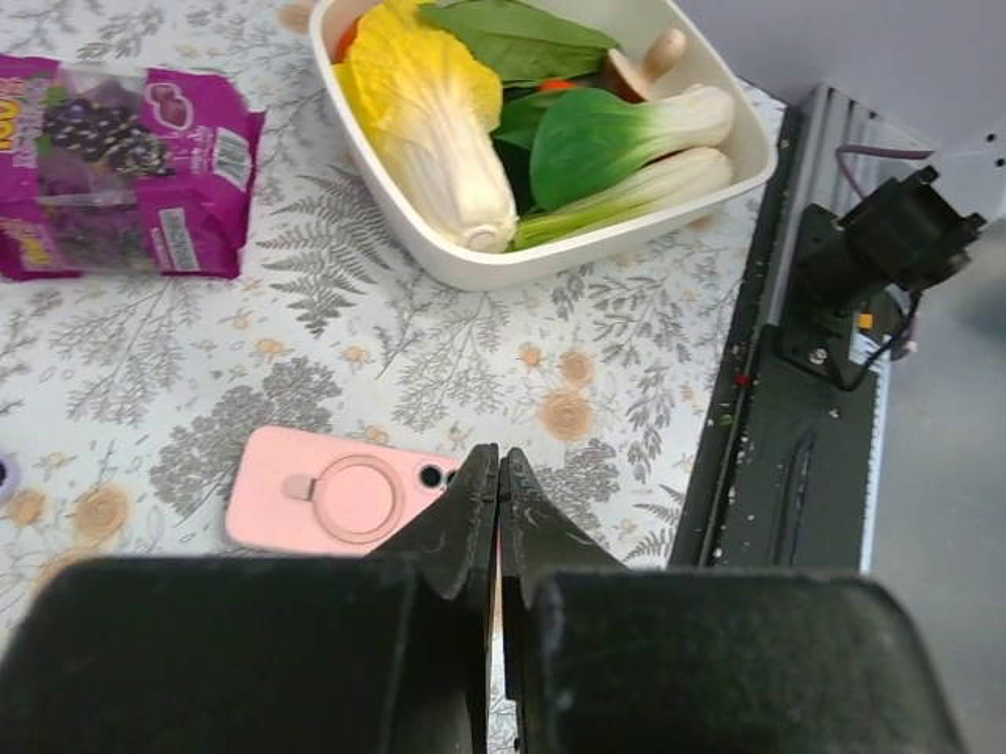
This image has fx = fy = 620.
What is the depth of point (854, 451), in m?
0.522
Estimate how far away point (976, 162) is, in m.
0.422
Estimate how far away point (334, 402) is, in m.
0.422
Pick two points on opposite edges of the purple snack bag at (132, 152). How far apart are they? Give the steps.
Physical size ≈ 12.8 cm
Edges: (132, 74), (132, 270)
Apparent size = 270 - 74 = 196 px
